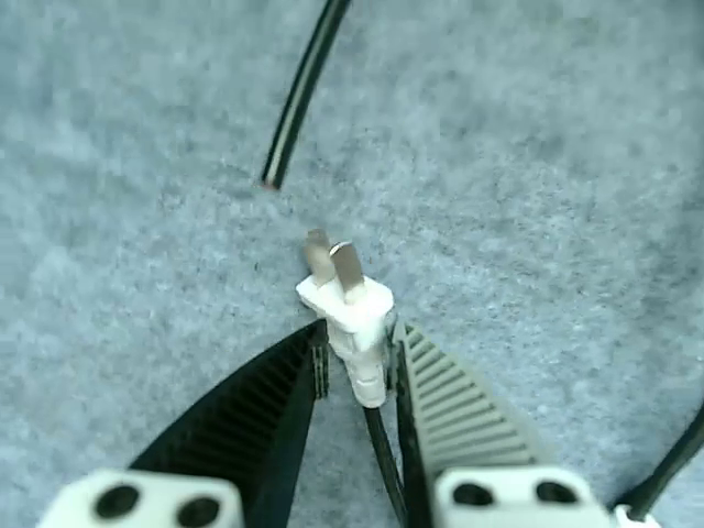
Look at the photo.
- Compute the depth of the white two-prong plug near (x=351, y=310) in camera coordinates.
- 12.5cm.
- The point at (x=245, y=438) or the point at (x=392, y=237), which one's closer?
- The point at (x=245, y=438).
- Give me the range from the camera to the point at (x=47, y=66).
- 11.7cm.
